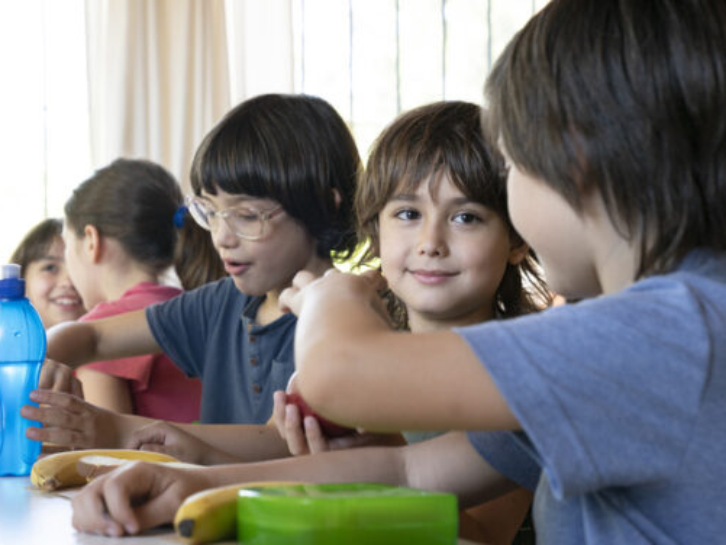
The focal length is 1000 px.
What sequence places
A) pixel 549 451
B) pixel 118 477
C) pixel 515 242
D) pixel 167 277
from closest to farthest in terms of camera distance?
pixel 549 451, pixel 118 477, pixel 515 242, pixel 167 277

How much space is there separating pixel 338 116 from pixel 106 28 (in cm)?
196

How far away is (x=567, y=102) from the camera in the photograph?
0.75 m

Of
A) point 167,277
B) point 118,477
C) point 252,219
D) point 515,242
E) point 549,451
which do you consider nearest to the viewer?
point 549,451

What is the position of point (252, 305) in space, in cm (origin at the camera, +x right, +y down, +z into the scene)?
(-20, 6, 179)

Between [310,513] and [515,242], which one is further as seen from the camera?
[515,242]

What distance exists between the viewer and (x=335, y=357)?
69 cm

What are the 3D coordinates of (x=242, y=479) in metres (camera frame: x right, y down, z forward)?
(-0.11, 0.19, 0.90)

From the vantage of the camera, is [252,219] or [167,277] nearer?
[252,219]

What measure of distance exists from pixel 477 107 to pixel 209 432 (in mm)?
594

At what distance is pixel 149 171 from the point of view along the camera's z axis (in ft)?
8.03

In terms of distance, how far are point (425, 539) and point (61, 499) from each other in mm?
460

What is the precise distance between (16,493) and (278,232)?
2.45 ft

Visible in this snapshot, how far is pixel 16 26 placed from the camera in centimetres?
343

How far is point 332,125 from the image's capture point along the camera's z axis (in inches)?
69.0

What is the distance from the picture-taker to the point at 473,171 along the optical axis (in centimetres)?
133

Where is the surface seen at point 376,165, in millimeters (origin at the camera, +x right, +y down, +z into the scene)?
(19, -152, 1437)

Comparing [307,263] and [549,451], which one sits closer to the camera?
[549,451]

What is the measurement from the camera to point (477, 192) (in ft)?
4.37

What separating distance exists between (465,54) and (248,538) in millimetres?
3520

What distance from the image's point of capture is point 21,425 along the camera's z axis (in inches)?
47.6

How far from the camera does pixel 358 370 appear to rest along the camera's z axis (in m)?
0.68

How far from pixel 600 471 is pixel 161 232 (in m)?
1.89
